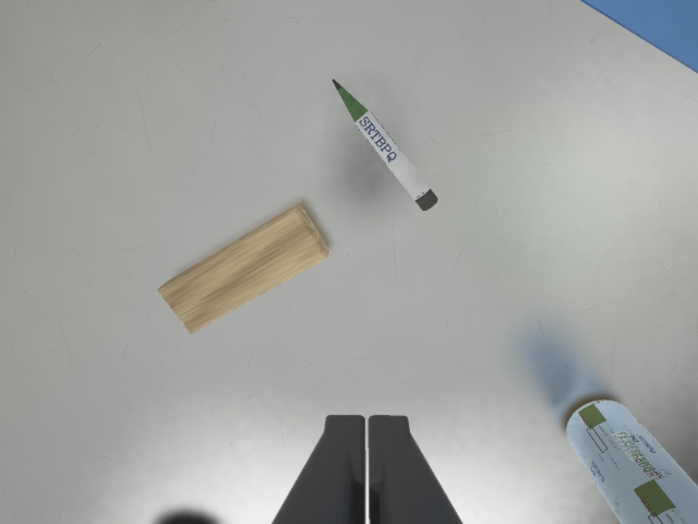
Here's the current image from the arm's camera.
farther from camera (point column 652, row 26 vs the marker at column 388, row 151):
point column 652, row 26
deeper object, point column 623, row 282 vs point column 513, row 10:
point column 623, row 282
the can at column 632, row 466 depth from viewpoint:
28.9 centimeters
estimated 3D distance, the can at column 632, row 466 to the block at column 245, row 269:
29.0 centimeters
